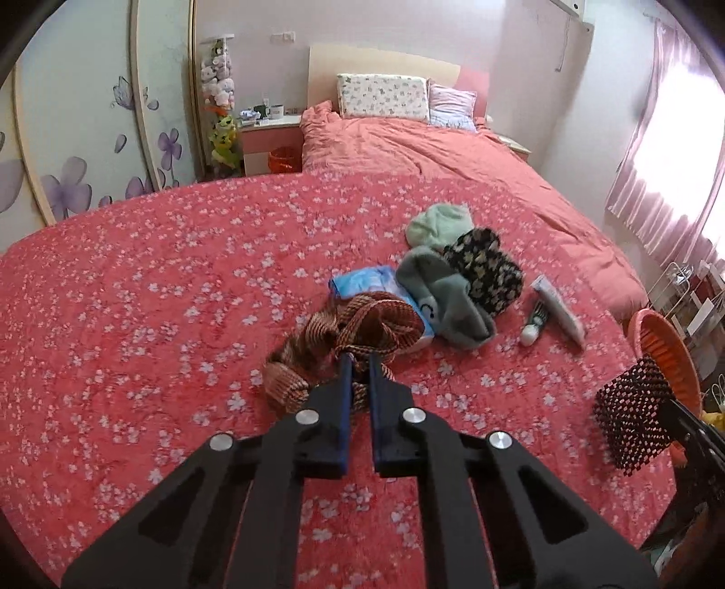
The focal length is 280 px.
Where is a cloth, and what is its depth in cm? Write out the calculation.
Position in the image: (436, 287)
Endpoints: (411, 250), (479, 346)
Apparent span = √((479 − 411)² + (346 − 250)²) = 118 px
Physical span ≈ 8.9 cm
Distance from the camera = focal length × physical span / apparent span = 280 × 8.9 / 118 = 21.1 cm
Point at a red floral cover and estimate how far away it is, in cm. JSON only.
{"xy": [144, 313], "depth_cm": 18.7}
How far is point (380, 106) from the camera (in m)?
1.566
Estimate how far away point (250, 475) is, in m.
0.060
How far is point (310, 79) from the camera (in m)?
1.489
